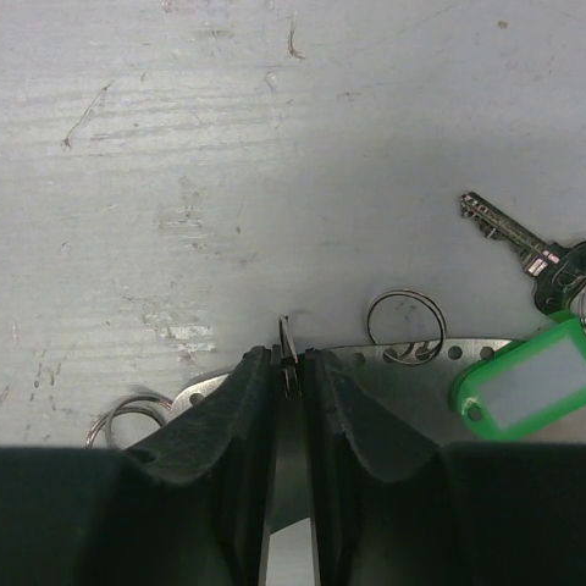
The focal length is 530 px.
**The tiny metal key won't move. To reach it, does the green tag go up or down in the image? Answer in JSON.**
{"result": "up"}

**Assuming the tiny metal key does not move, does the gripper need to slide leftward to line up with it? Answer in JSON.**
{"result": false}

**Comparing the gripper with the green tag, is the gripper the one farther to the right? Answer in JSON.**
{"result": false}

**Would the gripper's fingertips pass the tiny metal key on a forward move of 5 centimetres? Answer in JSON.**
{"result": true}

